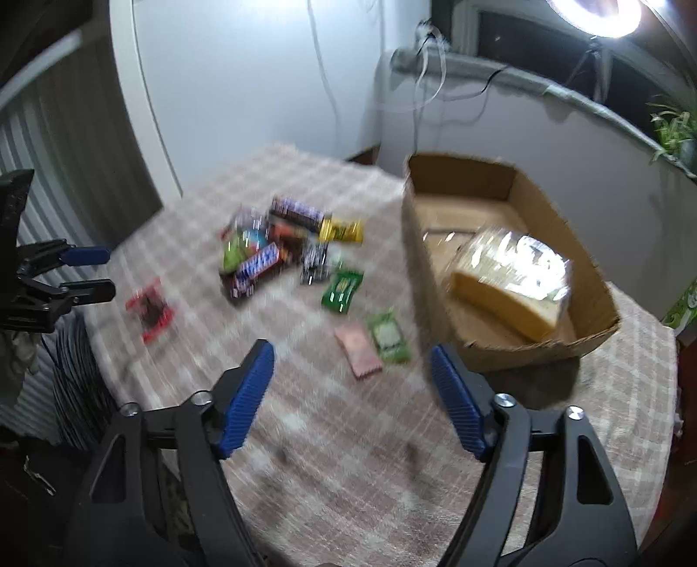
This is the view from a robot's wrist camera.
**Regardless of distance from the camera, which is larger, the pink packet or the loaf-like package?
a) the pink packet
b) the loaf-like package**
b

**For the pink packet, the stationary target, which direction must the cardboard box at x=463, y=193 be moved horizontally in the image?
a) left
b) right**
a

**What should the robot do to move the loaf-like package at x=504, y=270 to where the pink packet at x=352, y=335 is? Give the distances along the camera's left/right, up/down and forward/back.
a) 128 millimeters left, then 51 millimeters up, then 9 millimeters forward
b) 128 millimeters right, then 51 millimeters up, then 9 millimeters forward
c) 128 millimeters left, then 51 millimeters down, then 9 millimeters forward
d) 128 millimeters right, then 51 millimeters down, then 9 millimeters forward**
c

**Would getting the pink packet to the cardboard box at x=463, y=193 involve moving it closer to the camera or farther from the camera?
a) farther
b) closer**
a

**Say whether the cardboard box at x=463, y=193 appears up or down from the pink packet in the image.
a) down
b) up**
b

